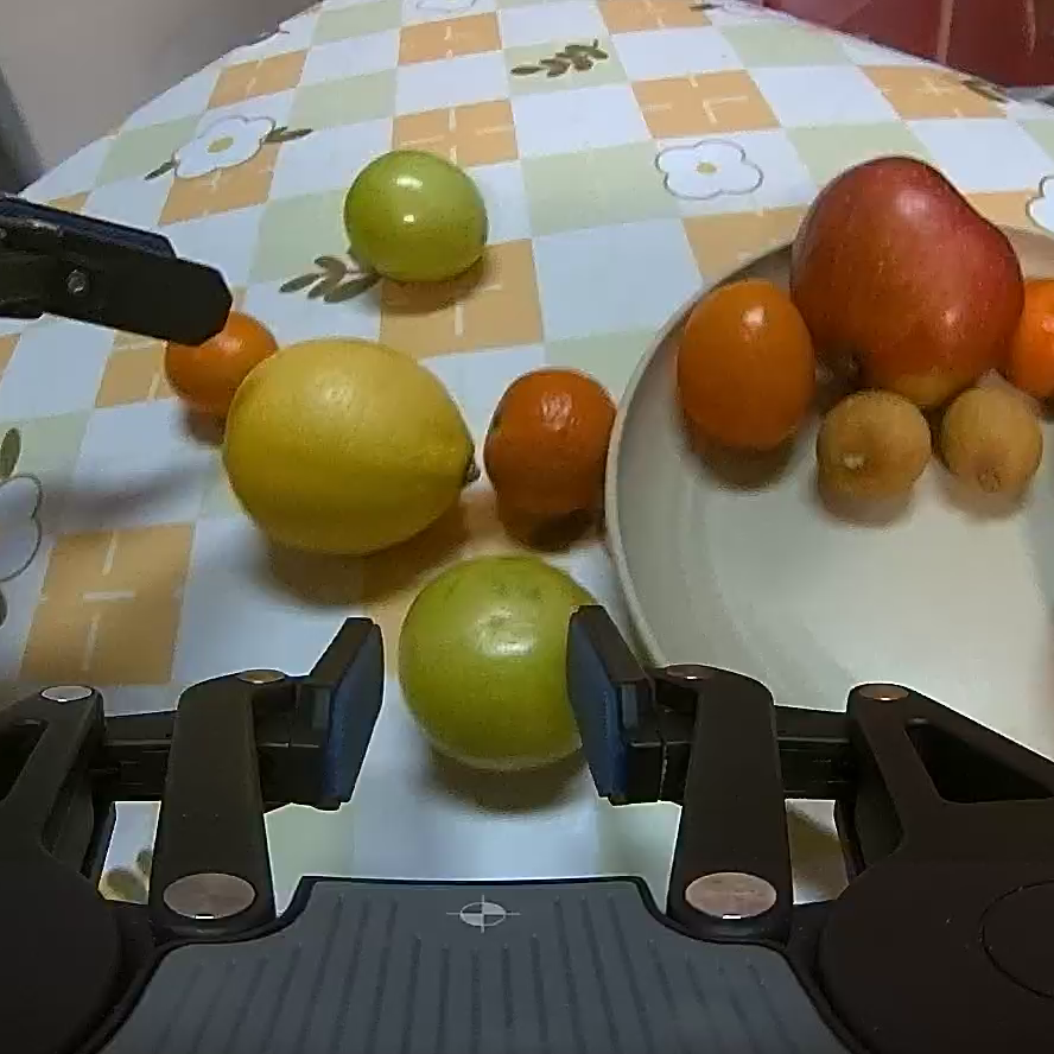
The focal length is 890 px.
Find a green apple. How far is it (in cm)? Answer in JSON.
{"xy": [496, 662], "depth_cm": 15.0}
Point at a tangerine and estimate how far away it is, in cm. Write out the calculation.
Location: (550, 445)
Opposite edges: (532, 519), (561, 369)
Apparent size = √((561 − 532)² + (519 − 369)²) = 153 px
Physical size ≈ 3.8 cm
Depth = focal length × physical size / apparent size = 890 × 3.8 / 153 = 22.1 cm
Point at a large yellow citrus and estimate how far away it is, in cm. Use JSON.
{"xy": [348, 445], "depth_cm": 20.6}
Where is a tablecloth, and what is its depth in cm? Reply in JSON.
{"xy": [110, 585], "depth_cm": 25.0}
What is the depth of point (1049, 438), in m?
0.207
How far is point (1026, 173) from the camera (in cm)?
29.0
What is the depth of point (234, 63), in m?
0.483
